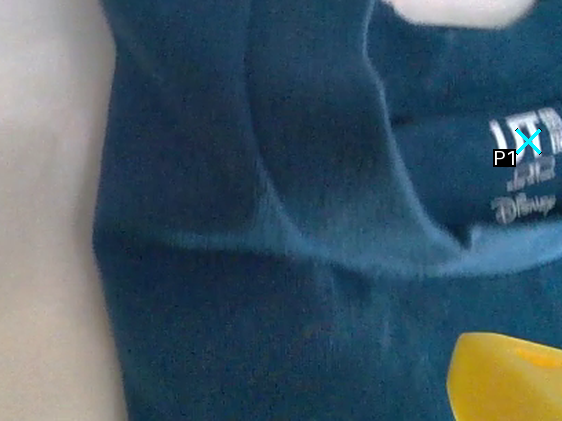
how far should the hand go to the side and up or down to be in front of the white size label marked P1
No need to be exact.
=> 82 millimeters to the right, 17 millimeters up
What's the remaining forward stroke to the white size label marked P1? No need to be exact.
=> 59 millimeters
